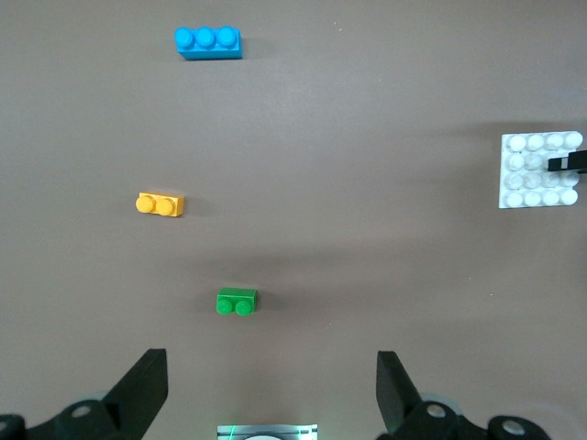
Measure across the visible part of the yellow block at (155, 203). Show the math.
Real size ≈ 7.1 cm
Edges: (136, 202), (182, 206)
Size in pixels = sqrt((182 - 136)^2 + (206 - 202)^2) = 46 px
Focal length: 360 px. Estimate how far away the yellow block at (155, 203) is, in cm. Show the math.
Depth = focal length * real size / size in pixels = 360 * 7.1 / 46 = 55.6 cm
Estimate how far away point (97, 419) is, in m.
0.099
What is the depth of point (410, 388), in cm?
12.4
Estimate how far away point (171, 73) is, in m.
0.577
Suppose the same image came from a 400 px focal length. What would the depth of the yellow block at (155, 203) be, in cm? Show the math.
Depth = focal length * real size / size in pixels = 400 * 7.1 / 46 = 61.7 cm
